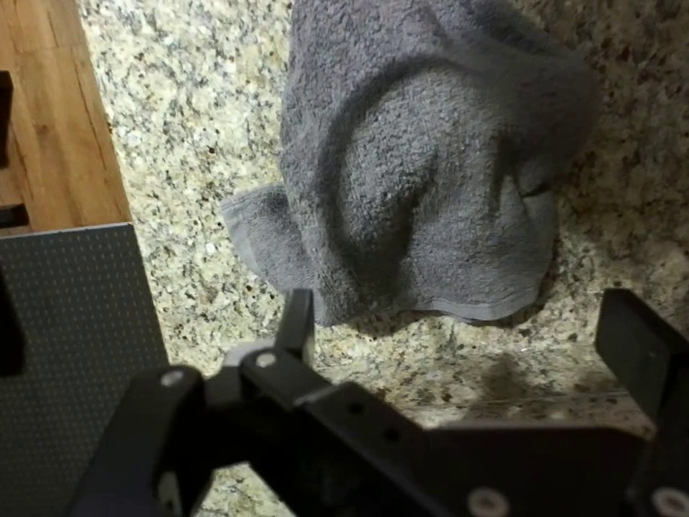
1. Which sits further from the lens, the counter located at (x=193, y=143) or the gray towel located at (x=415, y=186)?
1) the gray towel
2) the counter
2
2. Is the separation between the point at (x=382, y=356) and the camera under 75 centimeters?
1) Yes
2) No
1
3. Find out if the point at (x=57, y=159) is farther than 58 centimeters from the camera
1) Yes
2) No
1
